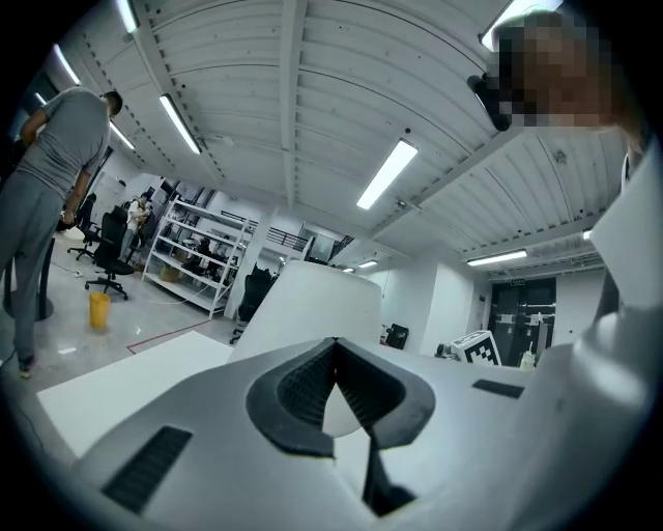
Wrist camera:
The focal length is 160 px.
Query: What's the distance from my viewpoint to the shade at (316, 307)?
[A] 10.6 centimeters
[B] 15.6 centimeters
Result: [B]
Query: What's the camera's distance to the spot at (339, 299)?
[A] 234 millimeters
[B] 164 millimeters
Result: [B]
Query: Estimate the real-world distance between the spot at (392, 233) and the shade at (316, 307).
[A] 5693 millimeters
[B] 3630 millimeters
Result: [B]
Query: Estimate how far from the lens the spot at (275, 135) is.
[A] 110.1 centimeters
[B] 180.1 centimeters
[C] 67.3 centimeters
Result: [B]
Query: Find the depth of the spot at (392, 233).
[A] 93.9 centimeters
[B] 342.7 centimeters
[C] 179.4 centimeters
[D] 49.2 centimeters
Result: [B]
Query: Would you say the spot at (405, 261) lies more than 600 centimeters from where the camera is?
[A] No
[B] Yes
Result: [A]
